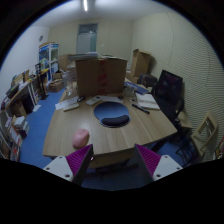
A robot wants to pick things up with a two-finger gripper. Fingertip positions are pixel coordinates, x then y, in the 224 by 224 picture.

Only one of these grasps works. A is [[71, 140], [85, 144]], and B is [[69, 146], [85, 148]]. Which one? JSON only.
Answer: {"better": "A", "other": "slips"}

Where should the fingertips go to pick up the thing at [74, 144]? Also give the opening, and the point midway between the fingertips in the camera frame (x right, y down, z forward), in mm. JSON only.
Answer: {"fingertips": [[71, 139], [87, 142]], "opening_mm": 82, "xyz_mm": [-154, 138, 372]}

